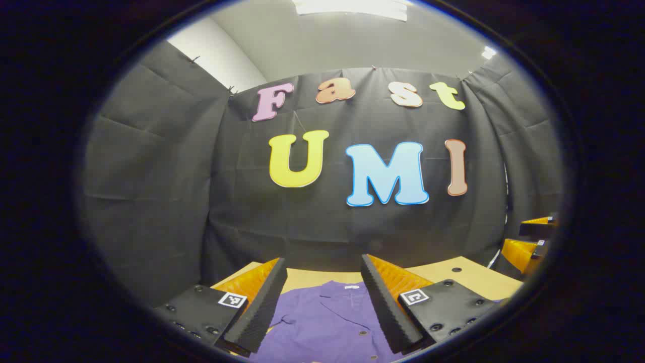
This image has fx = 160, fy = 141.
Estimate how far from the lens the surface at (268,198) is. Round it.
34 inches

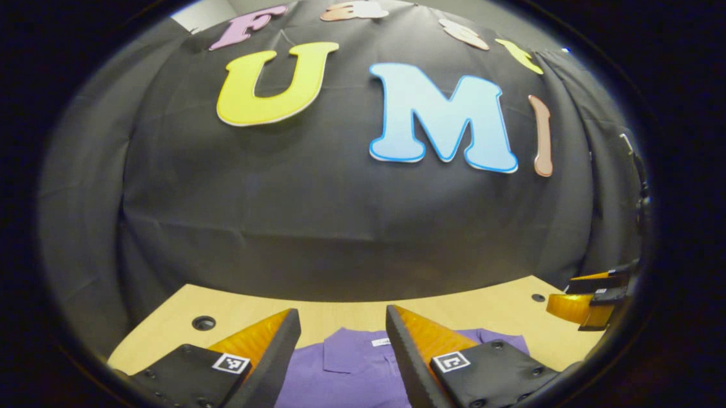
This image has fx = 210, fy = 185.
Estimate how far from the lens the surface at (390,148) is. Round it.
17 inches

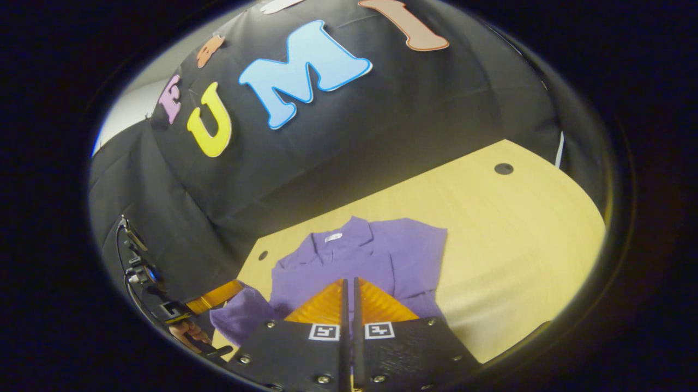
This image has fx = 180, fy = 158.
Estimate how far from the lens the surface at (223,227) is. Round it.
31 inches

